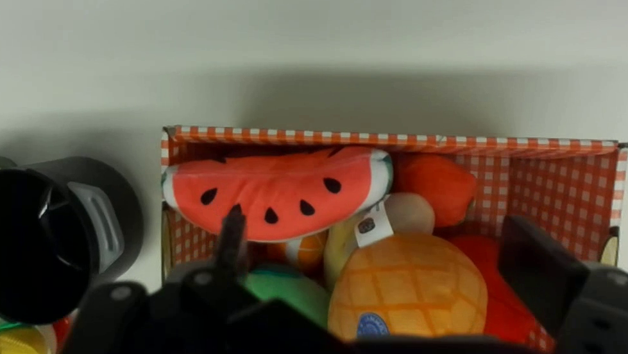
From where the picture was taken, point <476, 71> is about 350 mm away.
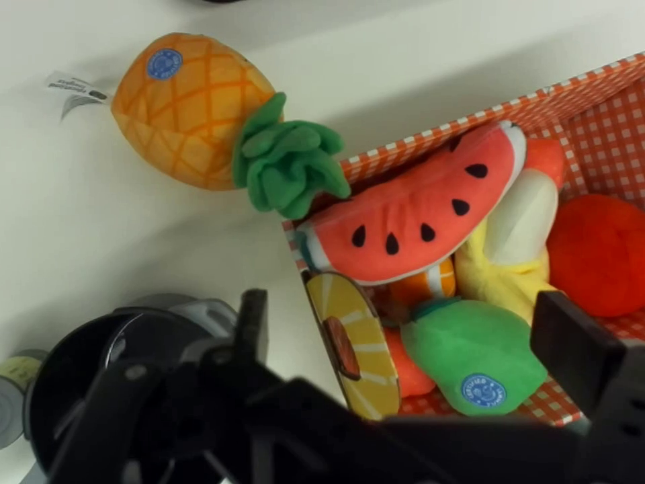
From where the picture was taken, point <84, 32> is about 323 mm away.
